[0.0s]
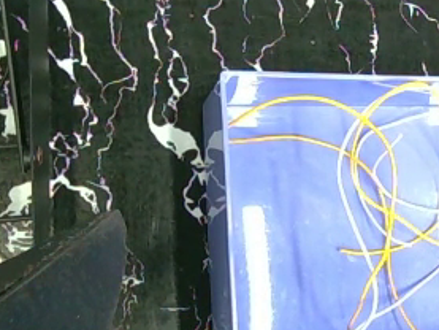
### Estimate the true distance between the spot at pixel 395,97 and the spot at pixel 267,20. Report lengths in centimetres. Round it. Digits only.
9

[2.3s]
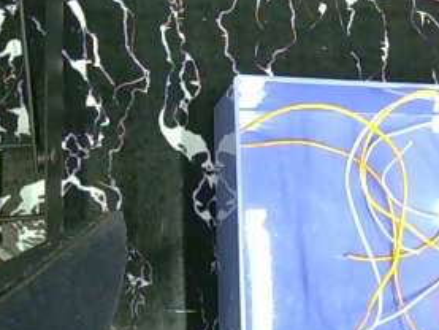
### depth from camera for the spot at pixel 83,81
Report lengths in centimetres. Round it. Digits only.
36

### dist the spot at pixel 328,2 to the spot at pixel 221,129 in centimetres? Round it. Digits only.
12

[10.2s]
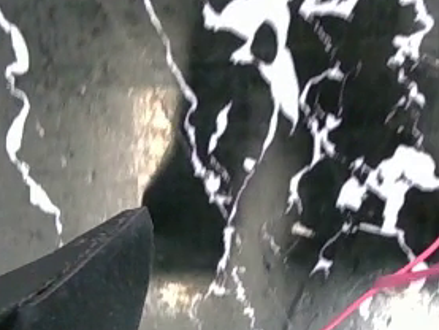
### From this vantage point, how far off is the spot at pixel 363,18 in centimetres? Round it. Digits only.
14

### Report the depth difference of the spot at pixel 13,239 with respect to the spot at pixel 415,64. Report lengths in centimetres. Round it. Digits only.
3

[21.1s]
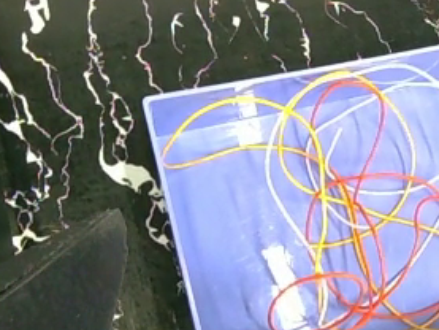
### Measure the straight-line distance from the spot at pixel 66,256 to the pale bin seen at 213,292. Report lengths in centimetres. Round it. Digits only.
25

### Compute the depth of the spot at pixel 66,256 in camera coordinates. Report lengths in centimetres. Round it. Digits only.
12

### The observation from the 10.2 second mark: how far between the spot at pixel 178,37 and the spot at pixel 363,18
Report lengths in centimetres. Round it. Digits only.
4

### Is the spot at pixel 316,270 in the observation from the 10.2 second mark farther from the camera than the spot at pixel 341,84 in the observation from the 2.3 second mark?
no

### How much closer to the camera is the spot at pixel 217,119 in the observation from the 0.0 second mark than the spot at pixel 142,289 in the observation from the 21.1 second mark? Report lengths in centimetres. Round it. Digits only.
6

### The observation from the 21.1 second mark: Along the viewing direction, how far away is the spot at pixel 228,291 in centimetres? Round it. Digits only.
36

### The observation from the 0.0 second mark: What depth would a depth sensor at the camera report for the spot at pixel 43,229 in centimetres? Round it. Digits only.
33

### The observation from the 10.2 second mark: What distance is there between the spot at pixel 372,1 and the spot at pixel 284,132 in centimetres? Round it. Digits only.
4

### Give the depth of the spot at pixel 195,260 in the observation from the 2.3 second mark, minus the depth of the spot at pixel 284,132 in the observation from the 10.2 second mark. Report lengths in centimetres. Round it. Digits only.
21

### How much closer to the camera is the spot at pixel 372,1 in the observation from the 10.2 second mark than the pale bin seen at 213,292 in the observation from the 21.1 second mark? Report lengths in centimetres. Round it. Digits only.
23

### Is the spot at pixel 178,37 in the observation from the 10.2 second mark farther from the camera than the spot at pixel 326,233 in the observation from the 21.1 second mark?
no

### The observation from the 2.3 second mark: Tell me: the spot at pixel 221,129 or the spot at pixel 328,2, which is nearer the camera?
spot at pixel 221,129

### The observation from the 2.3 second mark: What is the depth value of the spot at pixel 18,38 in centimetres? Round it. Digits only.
35

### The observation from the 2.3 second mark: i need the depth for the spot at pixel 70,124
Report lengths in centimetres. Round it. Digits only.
35

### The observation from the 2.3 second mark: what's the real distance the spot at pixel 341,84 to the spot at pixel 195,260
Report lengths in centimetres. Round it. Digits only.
13

